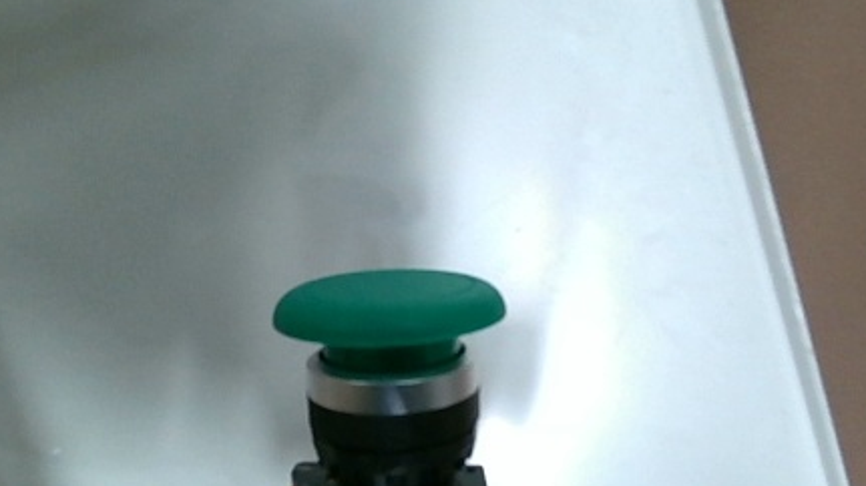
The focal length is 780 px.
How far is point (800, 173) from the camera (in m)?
0.23
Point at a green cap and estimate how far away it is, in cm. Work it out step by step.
Position in the image: (380, 320)
Edge pixels: (274, 322), (495, 322)
Span in pixels = 495 - 274 = 221 px
True span: about 3.8 cm
Distance = focal length * true span / span in pixels = 780 * 3.8 / 221 = 13.4 cm
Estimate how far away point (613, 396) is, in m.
0.22
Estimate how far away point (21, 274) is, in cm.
19.6
